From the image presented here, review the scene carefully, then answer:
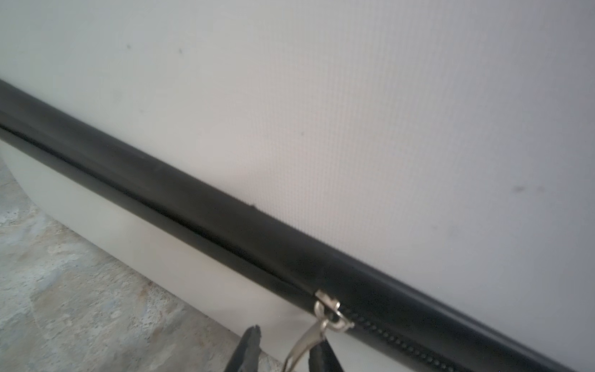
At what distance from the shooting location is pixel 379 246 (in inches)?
2.65

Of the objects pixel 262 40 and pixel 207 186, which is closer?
pixel 262 40

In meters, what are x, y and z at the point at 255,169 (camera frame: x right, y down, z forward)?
(-0.013, -0.004, 0.070)

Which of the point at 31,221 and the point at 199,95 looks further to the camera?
the point at 31,221

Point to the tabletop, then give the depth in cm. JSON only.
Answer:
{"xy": [42, 289], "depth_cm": 15.2}

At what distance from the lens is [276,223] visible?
0.08 metres

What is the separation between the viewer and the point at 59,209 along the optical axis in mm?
170

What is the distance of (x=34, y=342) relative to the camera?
12.9cm

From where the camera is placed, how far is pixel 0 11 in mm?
75

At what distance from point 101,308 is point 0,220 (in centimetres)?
13.0

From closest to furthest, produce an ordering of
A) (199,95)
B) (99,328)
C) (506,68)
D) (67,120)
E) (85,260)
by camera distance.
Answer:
(506,68)
(199,95)
(67,120)
(99,328)
(85,260)

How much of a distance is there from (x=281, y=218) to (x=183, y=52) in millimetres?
51

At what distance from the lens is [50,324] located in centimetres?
13.8

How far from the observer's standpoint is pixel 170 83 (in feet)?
0.23

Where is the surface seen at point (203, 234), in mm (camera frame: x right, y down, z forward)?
(-34, 16, 83)

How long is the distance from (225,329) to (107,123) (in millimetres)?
138

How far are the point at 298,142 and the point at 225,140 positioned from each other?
0.073 feet

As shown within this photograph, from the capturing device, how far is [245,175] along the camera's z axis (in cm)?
7.2
